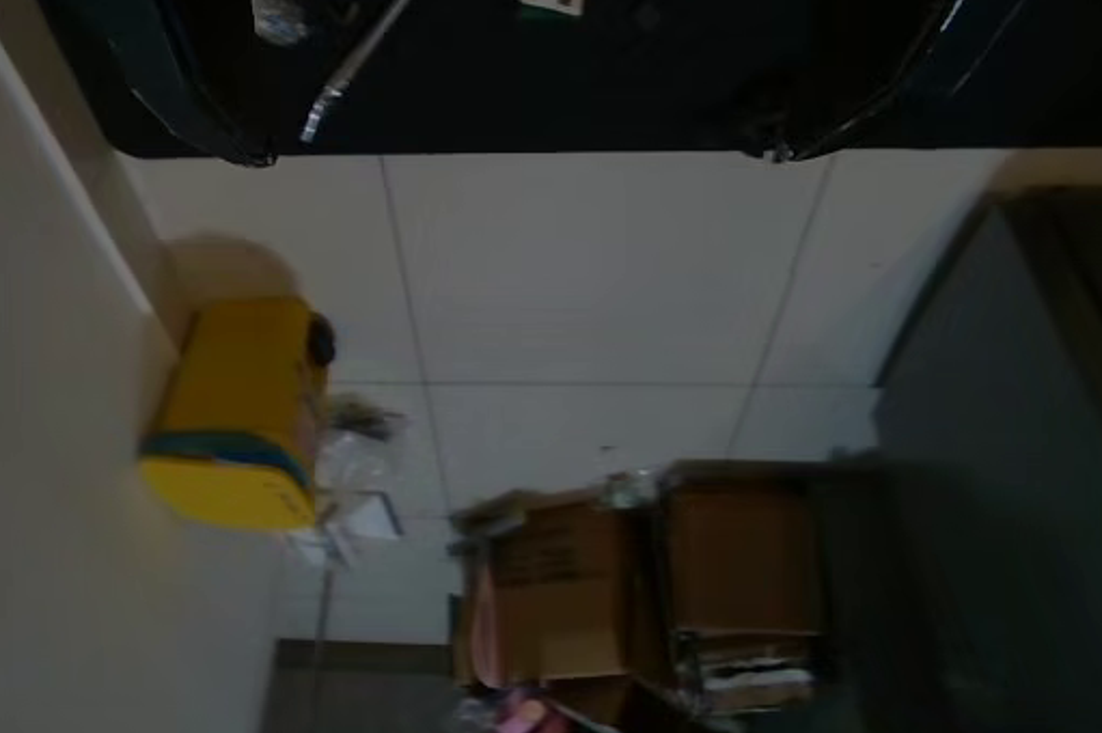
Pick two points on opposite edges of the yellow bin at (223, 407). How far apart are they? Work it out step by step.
True size ≈ 18.6 cm
Edge pixels: (165, 401), (321, 419)
Apparent size = √((321 - 165)² + (419 - 401)²) = 157 px
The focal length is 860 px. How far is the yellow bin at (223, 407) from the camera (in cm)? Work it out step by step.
Depth = focal length × true size / apparent size = 860 × 18.6 / 157 = 101.9 cm
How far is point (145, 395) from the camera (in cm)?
98.4
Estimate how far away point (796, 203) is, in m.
0.898
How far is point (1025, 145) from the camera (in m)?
0.820
